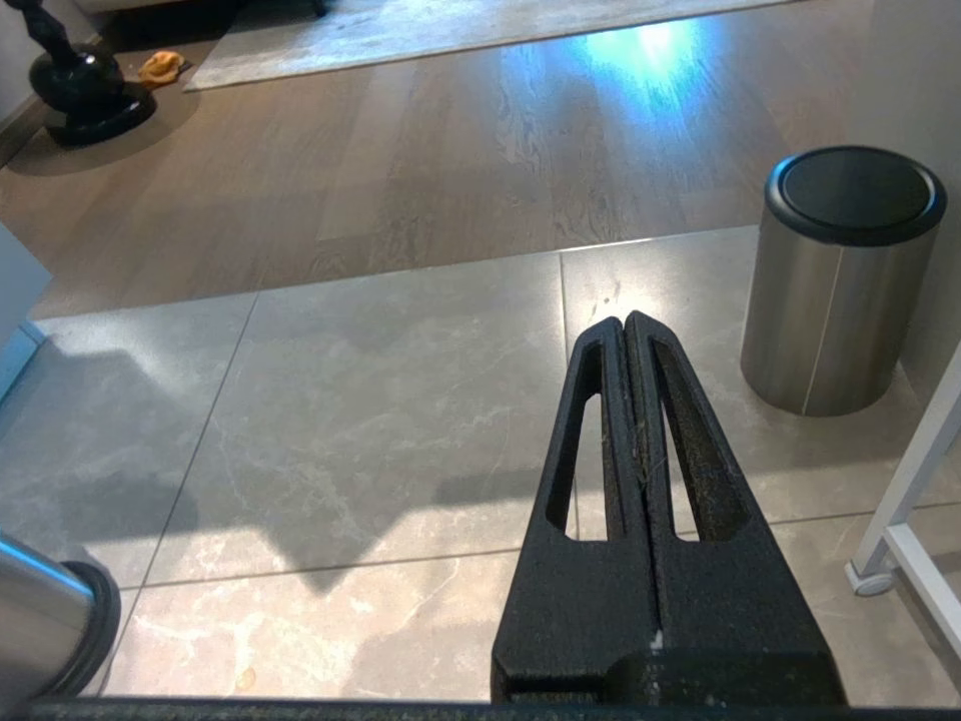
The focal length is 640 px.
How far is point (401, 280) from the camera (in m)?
1.195
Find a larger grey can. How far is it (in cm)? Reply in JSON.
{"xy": [845, 279], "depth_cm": 73.9}
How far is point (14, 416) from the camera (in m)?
1.061
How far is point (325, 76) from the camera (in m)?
1.803
